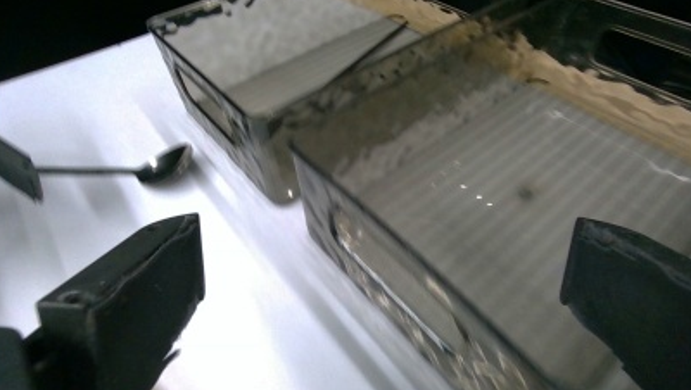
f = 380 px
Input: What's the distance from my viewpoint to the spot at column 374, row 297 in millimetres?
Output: Roughly 198 mm from the viewpoint.
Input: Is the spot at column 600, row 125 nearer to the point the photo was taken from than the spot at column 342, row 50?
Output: yes
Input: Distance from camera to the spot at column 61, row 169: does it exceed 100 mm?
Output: yes
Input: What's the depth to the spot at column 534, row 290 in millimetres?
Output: About 207 mm from the camera.
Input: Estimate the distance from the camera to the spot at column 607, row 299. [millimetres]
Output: About 75 mm.
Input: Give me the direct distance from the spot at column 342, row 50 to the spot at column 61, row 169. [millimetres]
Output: Roughly 266 mm in a straight line.
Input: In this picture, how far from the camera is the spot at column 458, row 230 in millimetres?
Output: About 235 mm from the camera.
